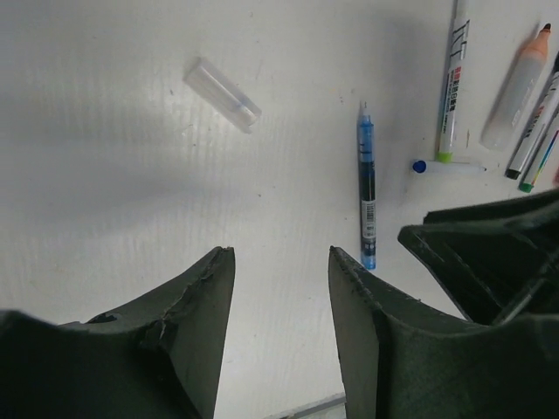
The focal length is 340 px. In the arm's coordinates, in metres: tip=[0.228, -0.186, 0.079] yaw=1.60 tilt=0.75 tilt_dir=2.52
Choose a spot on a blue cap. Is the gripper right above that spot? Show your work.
Blue cap: at (420, 166)
Going straight down, the gripper lands at: (228, 214)
Offset right in the image ≈ 0.148 m
Offset up in the image ≈ 0.019 m
Image right, in the arm's axes = (cos(yaw), sin(yaw)) = (cos(1.60), sin(1.60)) = (-0.029, 1.000)
Image up, in the arm's axes = (-sin(yaw), cos(yaw)) = (-1.000, -0.029)
Move = offset right × image right + offset up × image up = 0.148 × (-0.029, 1.000) + 0.019 × (-1.000, -0.029) = (-0.023, 0.147) m
Target = tip + move = (0.228, -0.186) + (-0.023, 0.147) = (0.205, -0.039) m
Distance to move = √((-0.023)² + 0.147²) = 0.149 m
Lined up (within 0.02 m)? 0.149 ≥ 0.02, so no
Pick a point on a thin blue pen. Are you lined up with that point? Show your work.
Thin blue pen: at (365, 126)
Going straight down, the gripper lands at: (228, 214)
Offset right in the image ≈ 0.094 m
Offset up in the image ≈ 0.049 m
Image right, in the arm's axes = (cos(yaw), sin(yaw)) = (cos(1.60), sin(1.60)) = (-0.029, 1.000)
Image up, in the arm's axes = (-sin(yaw), cos(yaw)) = (-1.000, -0.029)
Move = offset right × image right + offset up × image up = 0.094 × (-0.029, 1.000) + 0.049 × (-1.000, -0.029) = (-0.052, 0.093) m
Target = tip + move = (0.228, -0.186) + (-0.052, 0.093) = (0.176, -0.093) m
Distance to move = √((-0.052)² + 0.093²) = 0.107 m
Lined up (within 0.02 m)? 0.107 ≥ 0.02, so no
